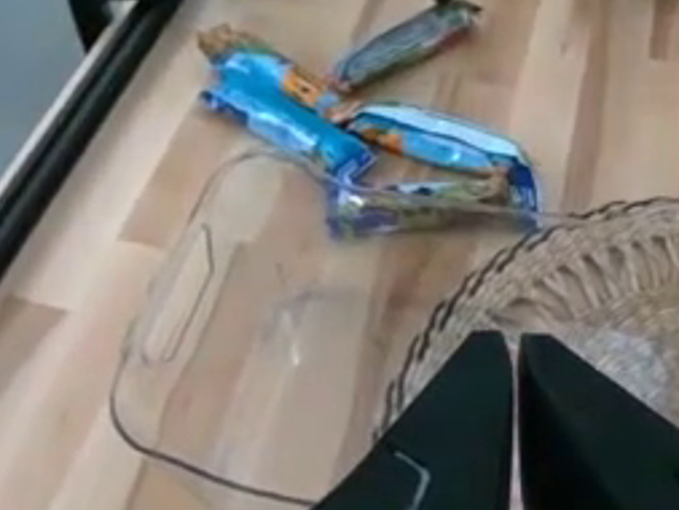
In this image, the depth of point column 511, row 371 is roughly 9.2 centimetres.
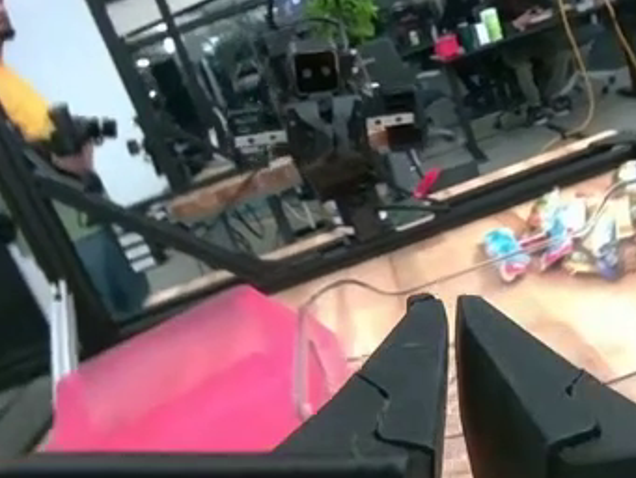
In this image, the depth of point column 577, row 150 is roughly 78.8 centimetres.
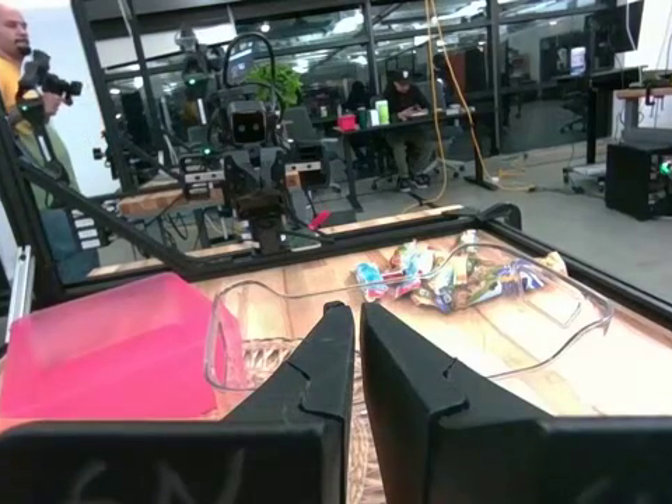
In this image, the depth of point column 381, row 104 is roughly 440.6 centimetres.
